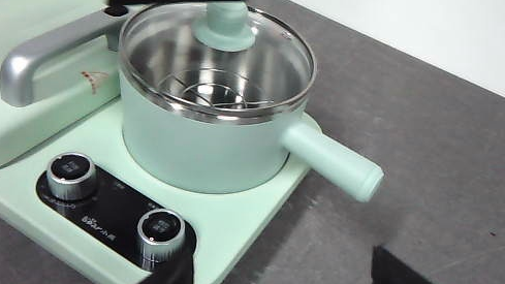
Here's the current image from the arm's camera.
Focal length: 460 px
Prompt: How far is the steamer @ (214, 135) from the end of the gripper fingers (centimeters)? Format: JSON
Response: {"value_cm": 22.6}

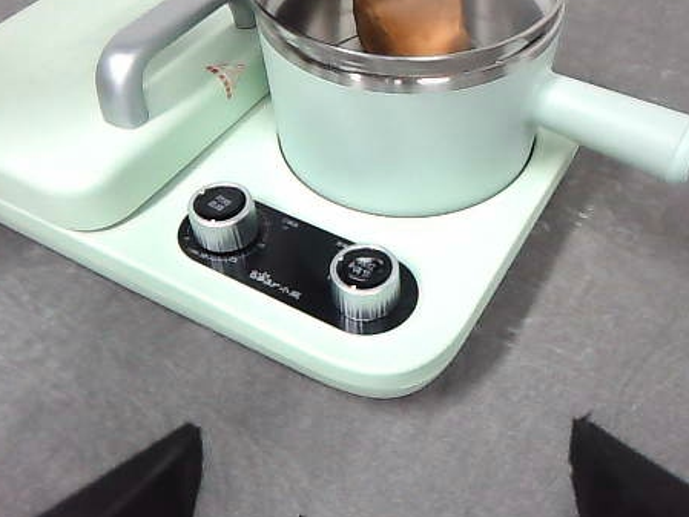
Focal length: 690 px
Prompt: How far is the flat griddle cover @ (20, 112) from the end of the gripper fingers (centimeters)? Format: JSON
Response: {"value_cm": 34.1}

